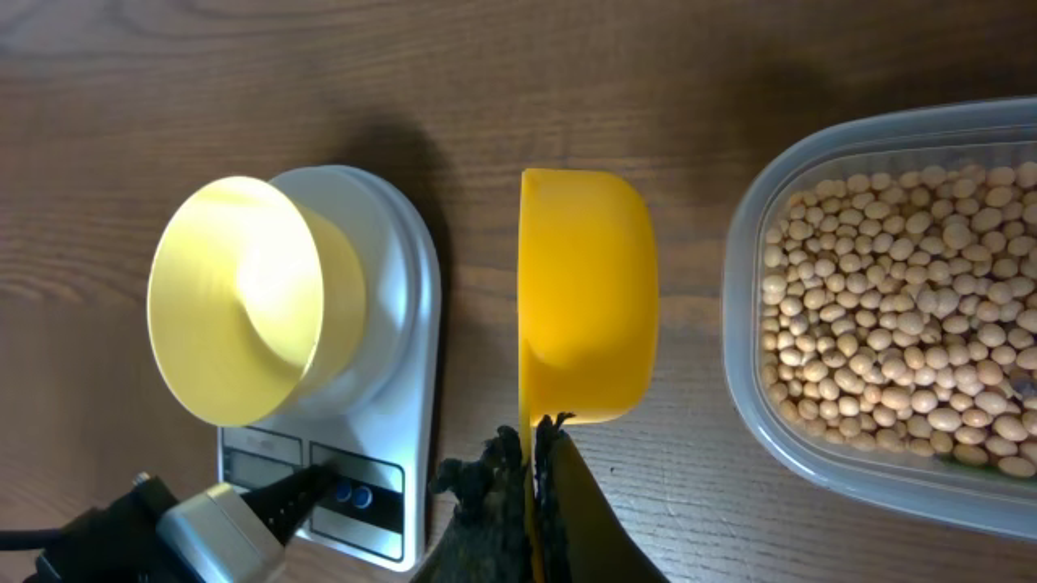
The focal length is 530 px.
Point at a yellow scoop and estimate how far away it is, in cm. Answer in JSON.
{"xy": [588, 269], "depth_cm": 10.2}
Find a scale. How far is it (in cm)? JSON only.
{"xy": [358, 426], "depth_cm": 28.9}
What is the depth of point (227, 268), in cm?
29.2
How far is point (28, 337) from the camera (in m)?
0.47
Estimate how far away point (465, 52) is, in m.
0.30
